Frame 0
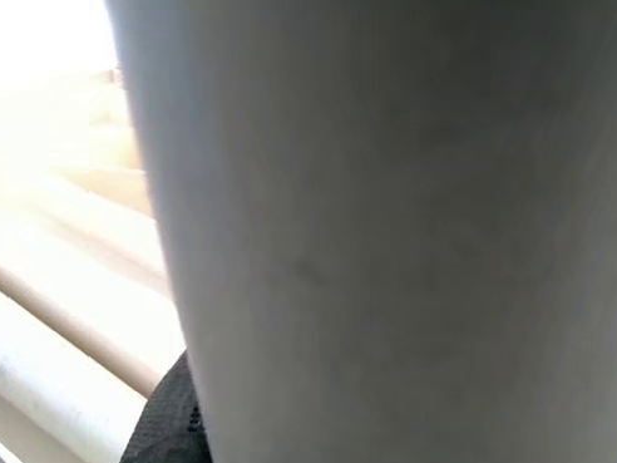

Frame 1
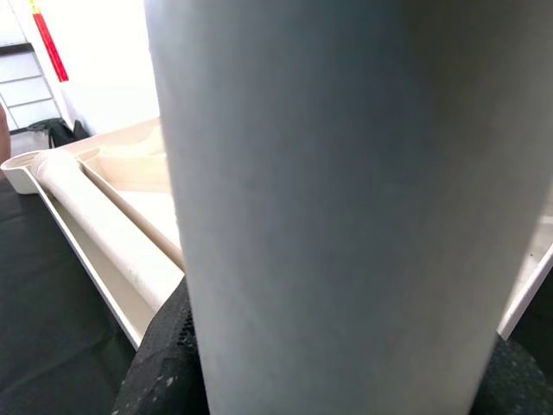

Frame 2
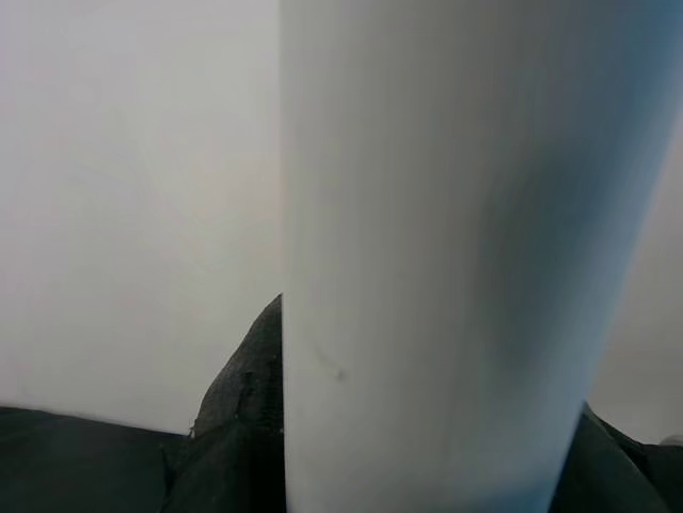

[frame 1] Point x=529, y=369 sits 6.3 centimeters from the camera.
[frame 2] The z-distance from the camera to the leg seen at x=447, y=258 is 5.9 centimeters.
